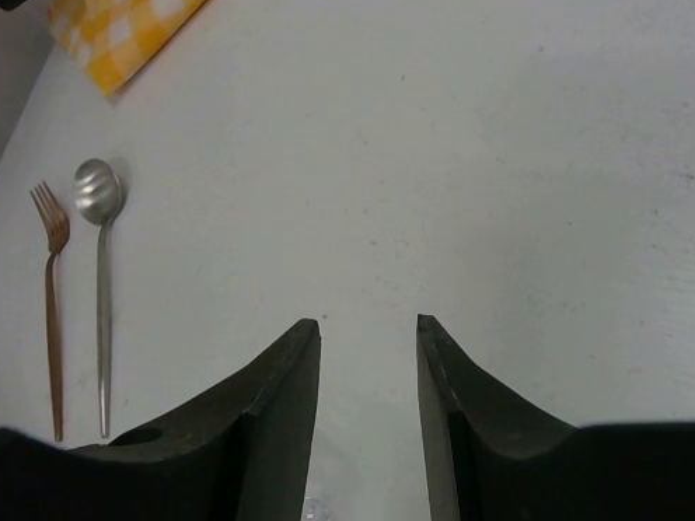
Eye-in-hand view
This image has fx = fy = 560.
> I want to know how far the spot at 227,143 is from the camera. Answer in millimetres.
394 millimetres.
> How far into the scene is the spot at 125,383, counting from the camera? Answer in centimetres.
38.3 centimetres.
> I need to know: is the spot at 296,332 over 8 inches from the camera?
No.
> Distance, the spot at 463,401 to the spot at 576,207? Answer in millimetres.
188 millimetres.
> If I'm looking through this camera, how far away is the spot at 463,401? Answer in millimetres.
86 millimetres.
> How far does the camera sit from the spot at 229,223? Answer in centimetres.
37.0 centimetres.
